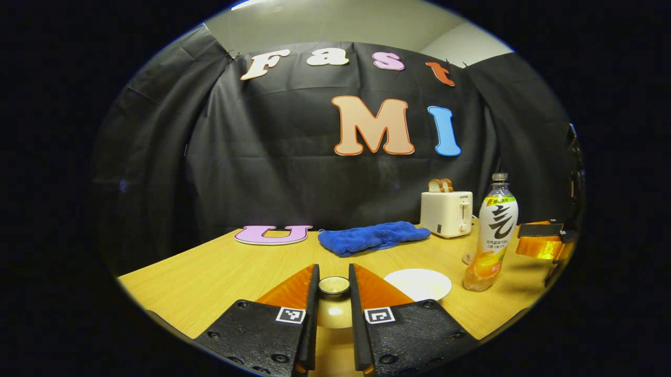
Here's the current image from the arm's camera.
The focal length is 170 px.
> Tell me which of pixel (359,283) and pixel (478,195) sits nearer to the lens. Format: JSON
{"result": "pixel (359,283)"}
> Could you estimate how far pixel (348,72) is from the camera in centimeters? Format: JSON
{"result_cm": 67.3}
> Give me the range from the camera to pixel (459,142). Report lengths in centimeters. Format: JSON
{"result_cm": 64.8}
> Could you work out the distance between pixel (216,263) and pixel (359,283) in centimeters? Format: JSON
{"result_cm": 33.1}
